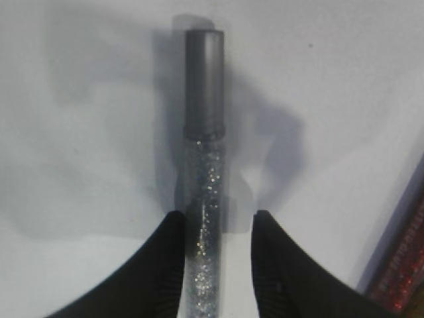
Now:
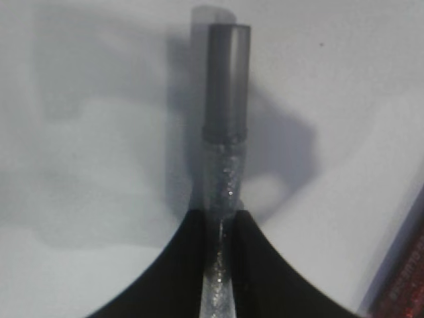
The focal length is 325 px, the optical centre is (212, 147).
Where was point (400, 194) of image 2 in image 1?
[387, 188]
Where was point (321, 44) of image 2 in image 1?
[310, 45]
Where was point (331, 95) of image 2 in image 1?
[320, 93]
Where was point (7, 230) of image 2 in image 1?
[11, 223]
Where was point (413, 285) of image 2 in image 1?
[401, 276]
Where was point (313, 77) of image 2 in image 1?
[303, 76]
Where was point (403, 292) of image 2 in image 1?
[392, 283]
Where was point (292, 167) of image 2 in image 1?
[284, 162]
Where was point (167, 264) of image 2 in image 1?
on the gripper
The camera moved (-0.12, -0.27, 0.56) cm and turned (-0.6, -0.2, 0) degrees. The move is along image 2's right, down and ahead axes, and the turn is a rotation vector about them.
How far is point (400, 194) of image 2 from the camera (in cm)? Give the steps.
Match in image 1: (387, 188)
Lens distortion: small
Corrected for the turn = (387, 188) rotated by (0.6, 0.2, 0) degrees = (388, 185)
Shift in x = 388 − 400 = -12 px
Pixels from centre = 388 − 212 = 176 px
Depth = (focal length × move right − pixels from centre × move ahead) ÷ shift = (325 × (-0.12) − 176 × 0.56) ÷ (-12) = (-39 − 98.56) ÷ (-12) = -137.56 ÷ (-12) = 11.5 cm
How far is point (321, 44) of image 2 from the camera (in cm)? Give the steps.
Match in image 1: (310, 45)
Lens distortion: small
Corrected for the turn = (310, 45) rotated by (0.6, 0.2, 0) degrees = (312, 41)
Shift in x = 312 − 321 = -9 px, too small to triangulate
Depth ≈ 10.0 cm
